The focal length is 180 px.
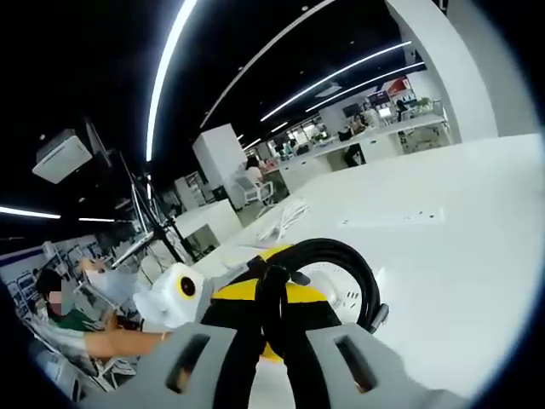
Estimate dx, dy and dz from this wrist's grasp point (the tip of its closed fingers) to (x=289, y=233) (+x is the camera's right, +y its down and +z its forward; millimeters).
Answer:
(45, 32, 415)

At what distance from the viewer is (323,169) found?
270.8 cm

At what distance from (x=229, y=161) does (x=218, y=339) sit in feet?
15.936

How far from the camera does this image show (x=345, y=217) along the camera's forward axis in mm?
469

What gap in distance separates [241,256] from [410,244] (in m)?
0.467

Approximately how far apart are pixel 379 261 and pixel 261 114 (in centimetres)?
528.7

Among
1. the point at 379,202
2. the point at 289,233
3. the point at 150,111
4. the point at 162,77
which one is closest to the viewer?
the point at 379,202

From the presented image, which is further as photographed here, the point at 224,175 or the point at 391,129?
the point at 224,175

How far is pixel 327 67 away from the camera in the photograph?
3.280 m

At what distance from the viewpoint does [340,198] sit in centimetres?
61.2

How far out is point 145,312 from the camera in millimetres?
130

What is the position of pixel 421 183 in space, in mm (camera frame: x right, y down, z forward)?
(448, -61, 391)

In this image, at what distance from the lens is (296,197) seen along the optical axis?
90.4 cm

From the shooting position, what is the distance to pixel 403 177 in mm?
495

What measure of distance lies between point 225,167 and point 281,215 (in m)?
4.307

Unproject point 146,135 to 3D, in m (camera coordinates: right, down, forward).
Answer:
(-2.656, -1.477, 2.964)

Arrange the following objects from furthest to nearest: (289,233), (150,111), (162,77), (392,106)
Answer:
1. (392,106)
2. (150,111)
3. (162,77)
4. (289,233)

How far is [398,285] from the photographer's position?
194 millimetres

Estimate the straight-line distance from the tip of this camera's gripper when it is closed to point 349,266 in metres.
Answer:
0.054

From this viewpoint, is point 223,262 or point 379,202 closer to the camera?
point 379,202

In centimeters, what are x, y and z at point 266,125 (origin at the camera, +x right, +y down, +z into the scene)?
(-10.6, -233.7, 500.8)

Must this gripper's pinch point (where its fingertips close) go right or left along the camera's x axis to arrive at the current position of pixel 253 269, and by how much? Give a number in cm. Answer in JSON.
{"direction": "left", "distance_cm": 3.4}

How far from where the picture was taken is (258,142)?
16.967ft

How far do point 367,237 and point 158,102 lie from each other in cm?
317.8

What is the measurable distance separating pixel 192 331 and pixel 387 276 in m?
0.279

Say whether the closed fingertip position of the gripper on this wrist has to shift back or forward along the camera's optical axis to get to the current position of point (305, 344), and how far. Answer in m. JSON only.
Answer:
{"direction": "back", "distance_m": 0.074}

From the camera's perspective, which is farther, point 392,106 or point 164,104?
point 392,106
